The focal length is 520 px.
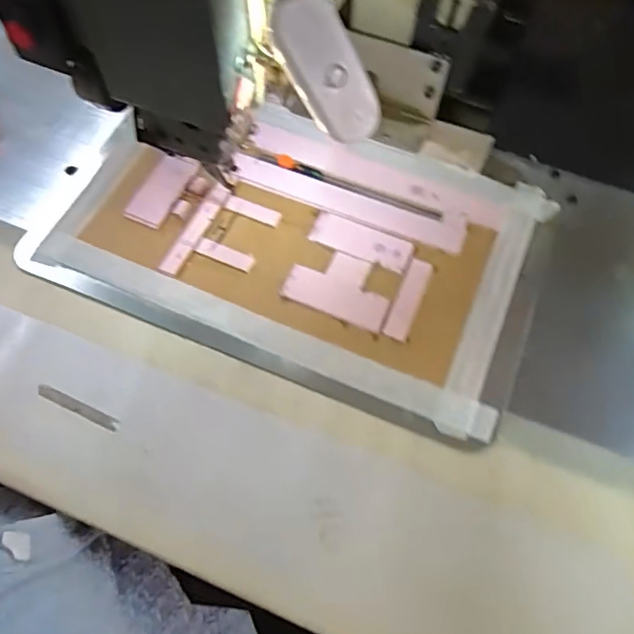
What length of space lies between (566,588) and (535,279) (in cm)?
22.1

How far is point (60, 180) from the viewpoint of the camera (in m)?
0.449

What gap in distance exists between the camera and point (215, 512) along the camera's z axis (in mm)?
324

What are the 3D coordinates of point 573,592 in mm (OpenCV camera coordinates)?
(156, 168, 311)

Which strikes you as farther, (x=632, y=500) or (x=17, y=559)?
(x=632, y=500)

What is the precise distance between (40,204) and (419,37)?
339 mm

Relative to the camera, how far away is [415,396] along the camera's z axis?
14.23 inches

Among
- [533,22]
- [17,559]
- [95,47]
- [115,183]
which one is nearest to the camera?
[17,559]

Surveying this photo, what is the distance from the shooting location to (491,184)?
1.486 ft

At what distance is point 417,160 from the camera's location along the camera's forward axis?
0.464 metres

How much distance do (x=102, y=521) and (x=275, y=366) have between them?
0.479 ft

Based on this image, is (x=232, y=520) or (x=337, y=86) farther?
(x=232, y=520)

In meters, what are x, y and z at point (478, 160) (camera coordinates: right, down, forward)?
(0.143, -0.138, 0.466)

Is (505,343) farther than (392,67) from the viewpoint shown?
No

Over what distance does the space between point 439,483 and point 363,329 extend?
0.393 ft

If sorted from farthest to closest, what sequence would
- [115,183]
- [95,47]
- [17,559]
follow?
[115,183] > [95,47] > [17,559]

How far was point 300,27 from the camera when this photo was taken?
24.5 centimetres

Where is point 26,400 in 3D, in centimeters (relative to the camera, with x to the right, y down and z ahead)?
(-19.8, 5.7, 36.0)

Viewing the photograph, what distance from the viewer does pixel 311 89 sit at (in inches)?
10.33

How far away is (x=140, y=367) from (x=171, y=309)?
4.7 cm

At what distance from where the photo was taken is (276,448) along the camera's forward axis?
34.5cm

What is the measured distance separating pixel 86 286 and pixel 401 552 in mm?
294

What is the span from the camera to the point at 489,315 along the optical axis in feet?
1.280
